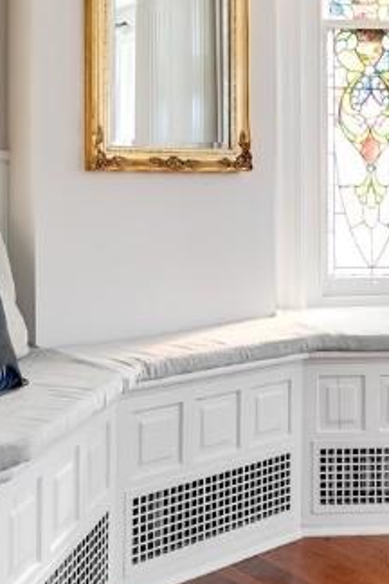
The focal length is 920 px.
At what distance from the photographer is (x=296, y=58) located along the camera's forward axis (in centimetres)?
339

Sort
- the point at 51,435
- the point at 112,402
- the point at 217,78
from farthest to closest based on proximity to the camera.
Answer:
the point at 217,78 > the point at 112,402 > the point at 51,435

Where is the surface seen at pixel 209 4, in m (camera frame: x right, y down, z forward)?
(0.05, -0.93, 2.89)

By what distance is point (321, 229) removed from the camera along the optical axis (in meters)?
3.54

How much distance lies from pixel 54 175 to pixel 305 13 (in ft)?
4.38

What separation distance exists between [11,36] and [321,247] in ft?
4.93

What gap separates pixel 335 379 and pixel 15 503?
4.52ft

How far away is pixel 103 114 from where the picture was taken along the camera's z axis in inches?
104

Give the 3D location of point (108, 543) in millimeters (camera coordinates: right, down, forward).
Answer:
(-227, 642, 2526)

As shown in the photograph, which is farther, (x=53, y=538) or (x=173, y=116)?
(x=173, y=116)

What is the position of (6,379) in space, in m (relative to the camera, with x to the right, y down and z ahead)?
(-0.42, 0.19, 2.10)

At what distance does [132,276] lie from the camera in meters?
2.84

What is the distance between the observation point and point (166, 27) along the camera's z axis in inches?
110

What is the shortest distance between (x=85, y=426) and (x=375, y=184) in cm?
178

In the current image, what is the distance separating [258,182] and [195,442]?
3.02 ft

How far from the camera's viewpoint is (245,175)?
3.09 m

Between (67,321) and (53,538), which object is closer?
(53,538)

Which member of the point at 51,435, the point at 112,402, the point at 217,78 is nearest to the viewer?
the point at 51,435

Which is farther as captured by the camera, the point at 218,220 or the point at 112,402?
the point at 218,220

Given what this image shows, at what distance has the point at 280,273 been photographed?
3488 mm

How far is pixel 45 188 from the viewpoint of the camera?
8.52ft

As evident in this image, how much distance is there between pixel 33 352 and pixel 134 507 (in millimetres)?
495

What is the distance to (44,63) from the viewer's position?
2535 mm
